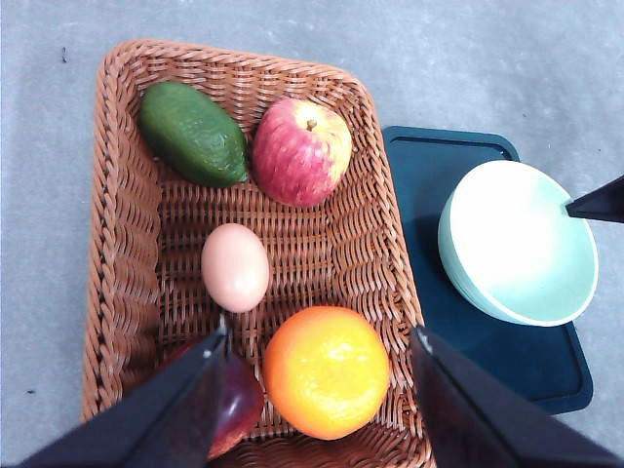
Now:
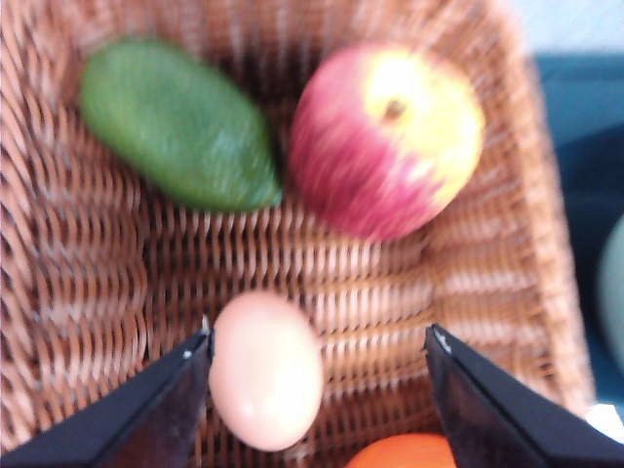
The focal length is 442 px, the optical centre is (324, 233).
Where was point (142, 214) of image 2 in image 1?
[157, 187]
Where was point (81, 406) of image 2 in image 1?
[127, 269]
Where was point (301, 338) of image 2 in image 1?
[258, 245]
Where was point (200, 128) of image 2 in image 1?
[208, 126]
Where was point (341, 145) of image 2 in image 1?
[283, 135]
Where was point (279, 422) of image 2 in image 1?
[245, 284]
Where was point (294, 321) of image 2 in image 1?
[254, 237]
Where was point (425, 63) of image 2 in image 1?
[325, 109]
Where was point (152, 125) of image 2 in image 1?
[183, 122]
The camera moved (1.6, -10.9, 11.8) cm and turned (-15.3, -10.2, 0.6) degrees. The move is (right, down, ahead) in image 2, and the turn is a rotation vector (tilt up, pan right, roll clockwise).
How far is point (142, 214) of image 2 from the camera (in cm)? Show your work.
Match in image 1: (157, 187)
Lens distortion: small
With the camera's turn undone = (157, 187) rotated by (15.3, 10.2, -0.6) degrees = (234, 68)
Shift in y = 68 - 214 = -146 px
Pixels from centre = 68 - 233 = -165 px
Depth = (focal length * move down - pixels from centre * move ahead) / shift = (442 * (-10.9) - (-165) * 11.8) / (-146) = (-4817.8 - (-1947)) / (-146) = -2870.8 / (-146) = 19.7 cm
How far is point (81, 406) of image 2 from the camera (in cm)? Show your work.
Match in image 1: (127, 269)
Lens distortion: small
With the camera's turn undone = (127, 269) rotated by (15.3, 10.2, -0.6) degrees = (213, 153)
Shift in y = 153 - 406 = -253 px
Pixels from centre = 153 - 233 = -80 px
Depth = (focal length * move down - pixels from centre * move ahead) / shift = (442 * (-10.9) - (-80) * 11.8) / (-253) = (-4817.8 - (-944)) / (-253) = -3873.8 / (-253) = 15.3 cm
